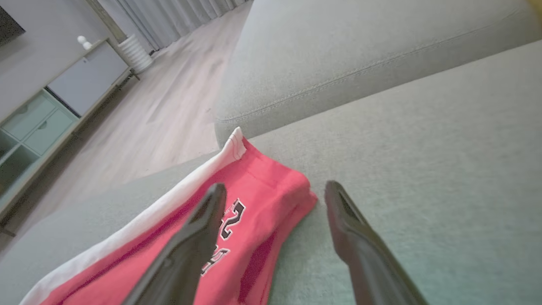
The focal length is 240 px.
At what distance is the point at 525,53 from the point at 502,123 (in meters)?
0.119

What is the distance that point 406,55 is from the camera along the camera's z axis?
352 millimetres

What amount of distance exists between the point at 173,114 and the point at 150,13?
2.516m

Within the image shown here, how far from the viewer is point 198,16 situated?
326.7 centimetres

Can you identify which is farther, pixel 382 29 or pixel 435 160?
pixel 382 29

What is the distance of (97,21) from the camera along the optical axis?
2.717m

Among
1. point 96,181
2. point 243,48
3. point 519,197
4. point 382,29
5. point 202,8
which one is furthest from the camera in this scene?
point 202,8

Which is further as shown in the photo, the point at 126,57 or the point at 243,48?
the point at 126,57

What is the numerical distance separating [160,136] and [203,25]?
98.23 inches

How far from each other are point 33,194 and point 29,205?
17.0cm

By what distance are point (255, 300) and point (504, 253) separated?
132mm

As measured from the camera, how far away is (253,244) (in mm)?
146

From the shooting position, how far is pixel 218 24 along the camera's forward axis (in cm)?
289.8

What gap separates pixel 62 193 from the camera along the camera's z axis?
1.506 metres

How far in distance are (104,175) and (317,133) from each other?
1537mm

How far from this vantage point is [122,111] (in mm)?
2159

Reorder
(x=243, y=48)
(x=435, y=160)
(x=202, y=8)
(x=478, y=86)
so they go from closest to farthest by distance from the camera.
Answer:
(x=435, y=160) < (x=478, y=86) < (x=243, y=48) < (x=202, y=8)

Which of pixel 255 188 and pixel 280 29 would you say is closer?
pixel 255 188

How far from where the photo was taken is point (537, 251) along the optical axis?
106mm

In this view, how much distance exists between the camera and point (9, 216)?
168.7cm

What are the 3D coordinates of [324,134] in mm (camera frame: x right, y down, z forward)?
(54, -17, 247)

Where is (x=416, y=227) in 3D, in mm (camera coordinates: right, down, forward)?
(85, 44, 139)

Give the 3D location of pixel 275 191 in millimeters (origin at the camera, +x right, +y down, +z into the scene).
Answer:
(3, 28, 172)
